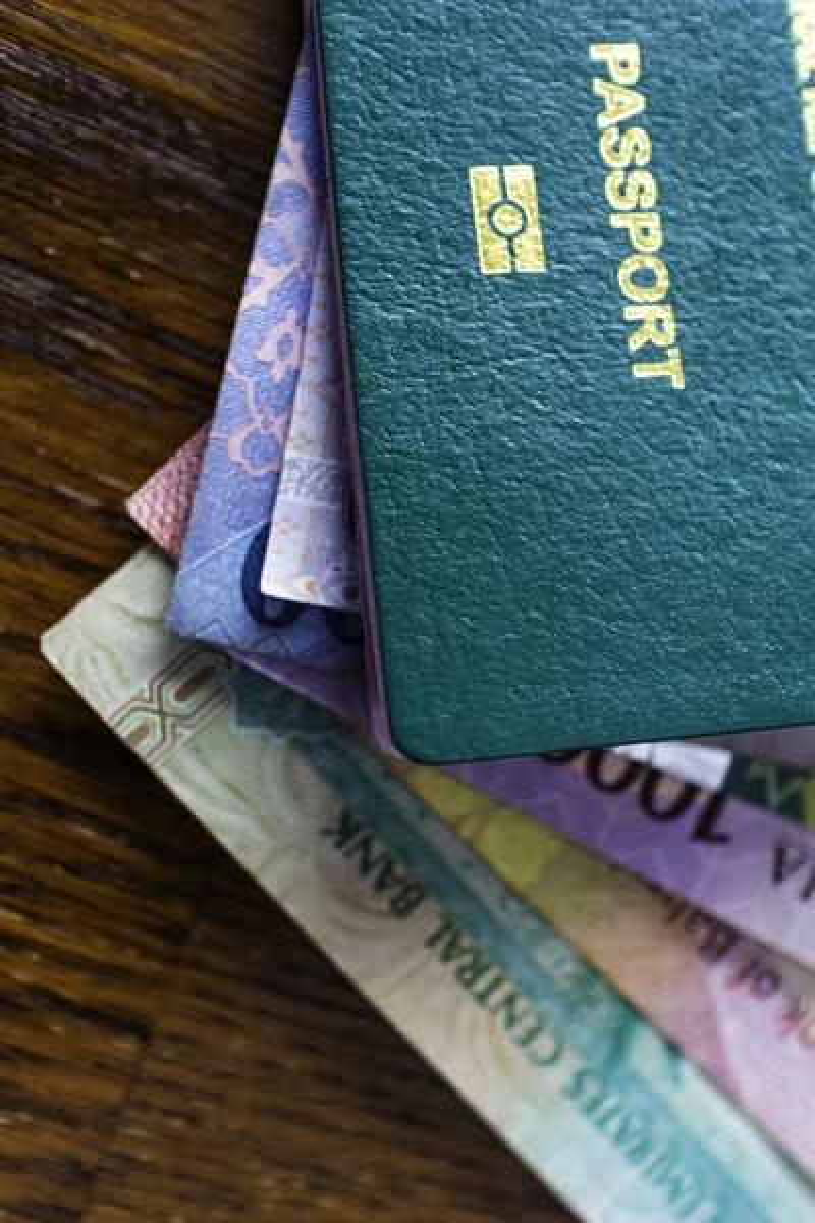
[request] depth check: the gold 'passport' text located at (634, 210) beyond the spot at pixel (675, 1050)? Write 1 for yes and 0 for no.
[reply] 0
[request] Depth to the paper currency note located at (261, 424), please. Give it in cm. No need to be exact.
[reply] 16 centimeters
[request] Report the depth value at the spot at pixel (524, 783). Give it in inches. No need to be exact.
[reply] 7 inches
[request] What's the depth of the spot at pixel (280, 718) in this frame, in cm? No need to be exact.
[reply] 17 centimeters
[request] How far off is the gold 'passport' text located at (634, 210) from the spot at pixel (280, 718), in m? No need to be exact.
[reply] 0.06 meters
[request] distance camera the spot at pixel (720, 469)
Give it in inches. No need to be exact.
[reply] 6 inches
